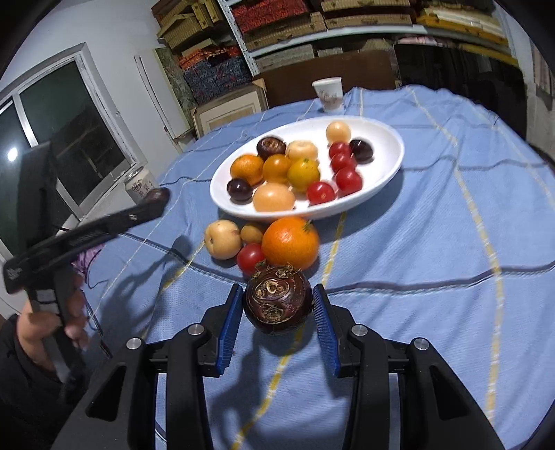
the point at (288, 236) depth from viewpoint - 6.2 inches
camera depth of the point at (430, 259) - 5.4 inches
the point at (237, 71) observed depth - 48.9 inches
